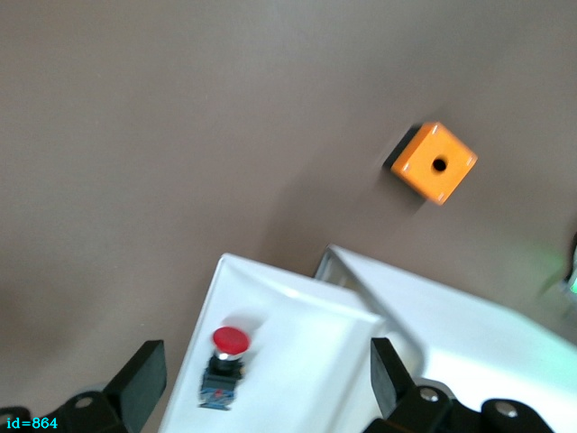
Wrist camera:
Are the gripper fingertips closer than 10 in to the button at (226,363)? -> yep
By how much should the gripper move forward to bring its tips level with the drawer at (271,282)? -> around 5.8 in
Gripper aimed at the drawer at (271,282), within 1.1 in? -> yep
